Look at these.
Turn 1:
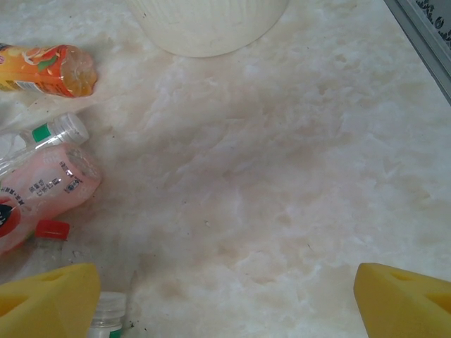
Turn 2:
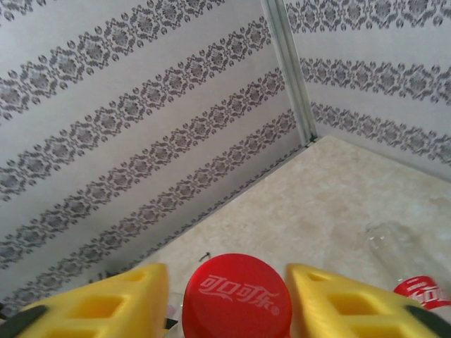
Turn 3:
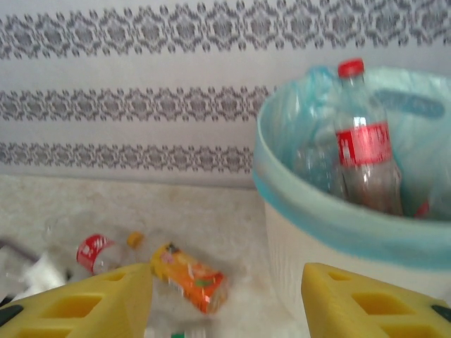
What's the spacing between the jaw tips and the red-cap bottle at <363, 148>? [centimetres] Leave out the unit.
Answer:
30
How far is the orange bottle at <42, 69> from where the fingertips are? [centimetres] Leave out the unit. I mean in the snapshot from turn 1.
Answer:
36
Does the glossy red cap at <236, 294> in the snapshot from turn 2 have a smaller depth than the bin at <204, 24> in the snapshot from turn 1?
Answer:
yes
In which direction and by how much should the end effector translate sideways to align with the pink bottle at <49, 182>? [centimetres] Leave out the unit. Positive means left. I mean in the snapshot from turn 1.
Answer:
18
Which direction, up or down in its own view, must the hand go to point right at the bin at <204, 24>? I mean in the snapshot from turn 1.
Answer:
up
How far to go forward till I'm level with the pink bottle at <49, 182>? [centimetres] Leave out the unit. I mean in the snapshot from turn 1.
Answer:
18
